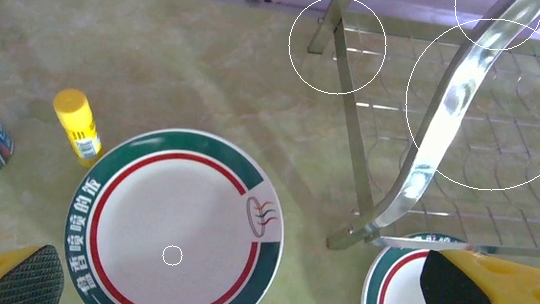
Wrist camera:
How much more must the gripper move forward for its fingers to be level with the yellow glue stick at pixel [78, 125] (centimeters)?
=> 20.7 centimeters
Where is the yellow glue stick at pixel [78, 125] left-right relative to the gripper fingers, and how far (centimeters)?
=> left by 14.0 centimeters
